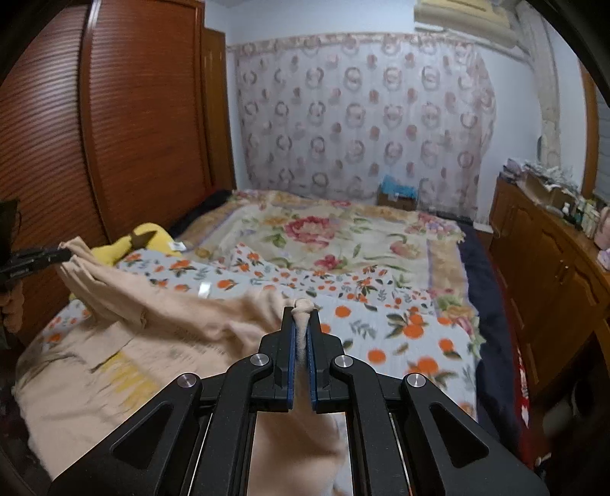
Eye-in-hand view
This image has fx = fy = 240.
What depth does the camera see pixel <391, 203> at (feet)? From the lens, pixel <391, 203> is about 5.5 ft away.
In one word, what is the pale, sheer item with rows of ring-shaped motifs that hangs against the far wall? Curtain.
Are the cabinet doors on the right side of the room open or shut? The cabinet doors on the right side are shut.
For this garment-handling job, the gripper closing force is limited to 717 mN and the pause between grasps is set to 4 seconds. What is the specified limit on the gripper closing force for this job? The gripper closing force is limited to 717 mN.
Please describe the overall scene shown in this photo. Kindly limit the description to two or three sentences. The photo shows a bedroom with a large bed covered in floral and fruit-patterned fabrics, beside brown wooden furniture and a patterned curtain. In the foreground, a black gripper holds a piece of beige cloth, while another dark gripper at the left edge also appears to hold part of it.
